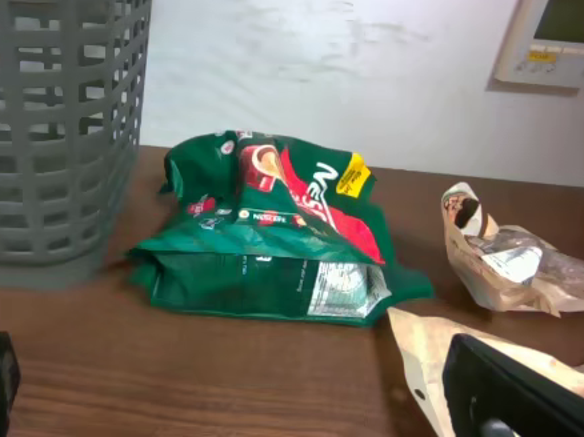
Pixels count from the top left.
[request] Relative to my gripper, is the green bag at [272, 248] on the left or the right?
[reply] For the green bag at [272, 248], it's right.
[request] After going 300mm forward, am I still short of the beige bag at [504, 279]?
[reply] Nope
[request] Left or right: which way must the jaws travel to line up with the beige bag at [504, 279]?
[reply] The beige bag at [504, 279]? right.
[request] How far in front of the end effector tip, along its axis, is the green bag at [272, 248]? Roughly is fine.
[reply] 190mm.
